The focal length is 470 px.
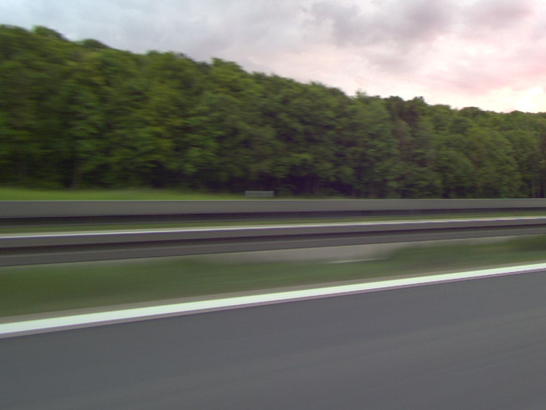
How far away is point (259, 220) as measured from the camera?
9.07 meters

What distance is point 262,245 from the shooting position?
22.7 ft

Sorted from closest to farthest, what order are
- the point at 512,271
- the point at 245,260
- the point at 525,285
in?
the point at 525,285, the point at 512,271, the point at 245,260

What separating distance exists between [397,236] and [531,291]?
93.0 inches

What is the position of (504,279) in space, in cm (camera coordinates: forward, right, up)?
(685, 357, -112)

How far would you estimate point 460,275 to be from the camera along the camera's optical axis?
715 cm

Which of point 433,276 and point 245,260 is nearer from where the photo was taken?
point 433,276

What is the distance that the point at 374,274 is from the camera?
736 centimetres

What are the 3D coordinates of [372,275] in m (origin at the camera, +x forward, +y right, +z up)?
(7.15, 1.55, -1.04)

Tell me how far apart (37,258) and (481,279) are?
597 centimetres

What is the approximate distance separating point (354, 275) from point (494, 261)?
3.25 meters

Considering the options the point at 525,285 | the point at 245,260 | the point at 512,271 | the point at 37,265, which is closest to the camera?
the point at 37,265

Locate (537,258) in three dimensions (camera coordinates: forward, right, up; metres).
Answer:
(8.66, 5.22, -1.03)

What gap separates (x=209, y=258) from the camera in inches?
309

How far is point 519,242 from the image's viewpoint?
10.1 metres

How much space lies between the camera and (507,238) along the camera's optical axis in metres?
10.8

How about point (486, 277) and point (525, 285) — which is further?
point (486, 277)

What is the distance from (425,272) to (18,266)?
5556 mm

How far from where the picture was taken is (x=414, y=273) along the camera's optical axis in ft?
24.3

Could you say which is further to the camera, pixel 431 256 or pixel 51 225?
pixel 431 256

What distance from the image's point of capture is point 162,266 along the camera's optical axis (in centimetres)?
819

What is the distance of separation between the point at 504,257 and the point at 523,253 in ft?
1.22

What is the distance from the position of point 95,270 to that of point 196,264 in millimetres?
1415
